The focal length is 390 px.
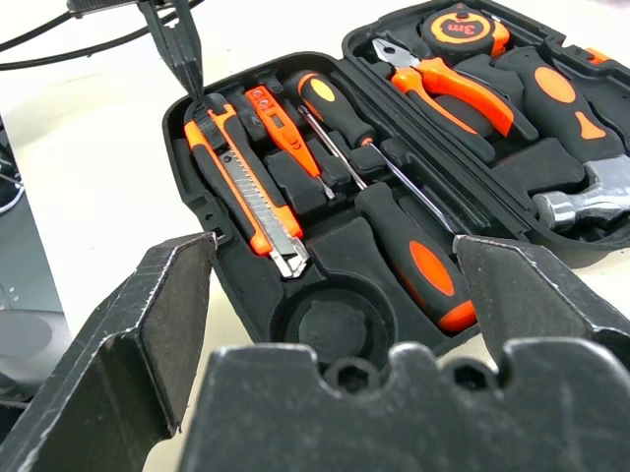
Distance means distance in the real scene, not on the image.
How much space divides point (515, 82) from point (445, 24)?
8.4 centimetres

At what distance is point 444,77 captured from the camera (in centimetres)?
26.0

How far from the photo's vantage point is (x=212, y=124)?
0.823 feet

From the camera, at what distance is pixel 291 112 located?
0.27 m

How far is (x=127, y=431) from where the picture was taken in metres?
0.06

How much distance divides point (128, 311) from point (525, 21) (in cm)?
34.0

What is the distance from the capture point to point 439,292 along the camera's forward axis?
6.89 inches

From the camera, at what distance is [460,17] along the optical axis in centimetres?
29.8

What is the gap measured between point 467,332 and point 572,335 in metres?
0.11

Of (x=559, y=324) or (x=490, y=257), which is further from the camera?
(x=490, y=257)

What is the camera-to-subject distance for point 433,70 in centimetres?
26.5

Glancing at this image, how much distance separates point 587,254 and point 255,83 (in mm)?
236

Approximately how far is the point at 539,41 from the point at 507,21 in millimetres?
35

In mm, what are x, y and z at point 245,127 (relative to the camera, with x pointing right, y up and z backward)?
(-43, 73, -261)

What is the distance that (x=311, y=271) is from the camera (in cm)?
19.6

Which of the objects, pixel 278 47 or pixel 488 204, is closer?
pixel 488 204

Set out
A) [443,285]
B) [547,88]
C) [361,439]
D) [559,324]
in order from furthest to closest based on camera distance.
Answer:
[547,88] > [443,285] > [559,324] > [361,439]

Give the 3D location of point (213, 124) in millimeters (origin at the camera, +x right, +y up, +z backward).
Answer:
(-62, 72, -251)

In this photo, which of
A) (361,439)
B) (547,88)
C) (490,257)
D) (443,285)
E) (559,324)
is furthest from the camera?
(547,88)

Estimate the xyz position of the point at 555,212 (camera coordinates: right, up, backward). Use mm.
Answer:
(122, 11, -191)

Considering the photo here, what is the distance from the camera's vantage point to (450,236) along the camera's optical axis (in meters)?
0.20

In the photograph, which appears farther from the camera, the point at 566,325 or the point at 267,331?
the point at 267,331

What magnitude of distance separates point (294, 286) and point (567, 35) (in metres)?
0.29
